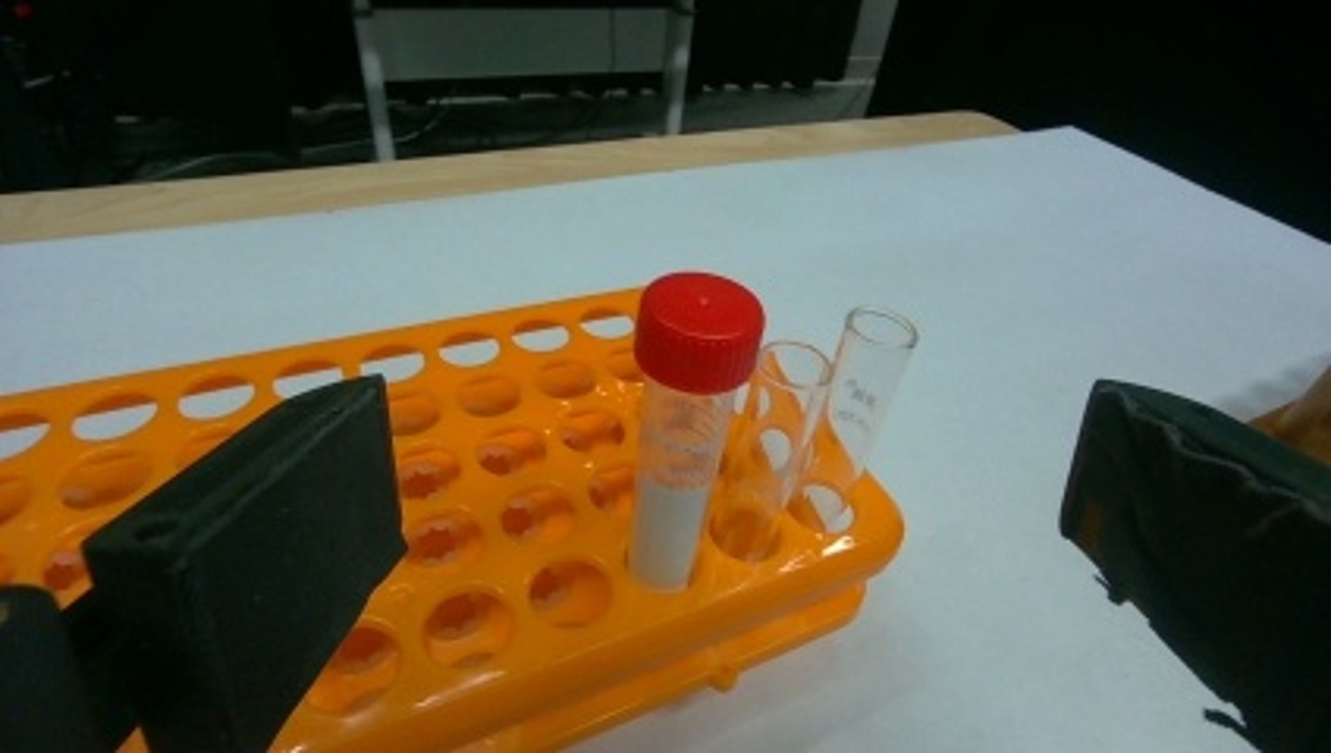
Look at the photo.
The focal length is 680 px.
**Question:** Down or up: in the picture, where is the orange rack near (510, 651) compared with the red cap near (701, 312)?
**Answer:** down

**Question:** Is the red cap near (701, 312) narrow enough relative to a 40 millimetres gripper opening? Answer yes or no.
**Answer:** yes

